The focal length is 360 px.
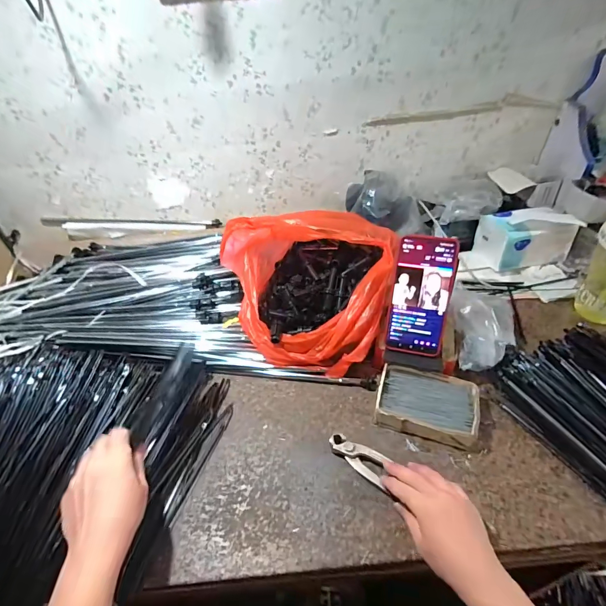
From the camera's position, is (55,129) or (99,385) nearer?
(99,385)

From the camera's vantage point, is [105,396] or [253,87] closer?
[105,396]

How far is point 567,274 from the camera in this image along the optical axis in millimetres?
677

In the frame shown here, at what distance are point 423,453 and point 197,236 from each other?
65.1 cm

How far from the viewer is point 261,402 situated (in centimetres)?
54.0

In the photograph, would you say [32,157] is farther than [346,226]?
Yes

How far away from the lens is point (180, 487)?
454 millimetres

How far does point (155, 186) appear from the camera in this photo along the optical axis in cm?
76.4

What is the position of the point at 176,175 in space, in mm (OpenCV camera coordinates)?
(-266, -268, 744)

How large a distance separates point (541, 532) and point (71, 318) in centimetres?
79.1

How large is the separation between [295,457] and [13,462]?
0.345 meters

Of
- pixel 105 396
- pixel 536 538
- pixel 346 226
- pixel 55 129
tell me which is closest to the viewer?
pixel 536 538

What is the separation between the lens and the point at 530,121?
28.70 inches

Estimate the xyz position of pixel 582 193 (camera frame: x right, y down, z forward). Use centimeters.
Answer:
(51.5, -20.1, 65.4)

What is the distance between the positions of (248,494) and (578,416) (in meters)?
0.446

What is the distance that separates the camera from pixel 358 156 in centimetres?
74.6

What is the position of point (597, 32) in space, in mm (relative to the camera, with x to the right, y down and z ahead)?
(528, -484, 637)

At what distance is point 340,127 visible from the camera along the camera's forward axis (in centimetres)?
70.4

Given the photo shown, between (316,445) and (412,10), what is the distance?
2.304 feet

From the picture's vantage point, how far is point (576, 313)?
0.633m

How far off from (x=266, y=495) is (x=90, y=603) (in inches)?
7.77

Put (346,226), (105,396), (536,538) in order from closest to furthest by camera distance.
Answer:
(536,538) → (105,396) → (346,226)

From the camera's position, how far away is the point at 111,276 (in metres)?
0.717
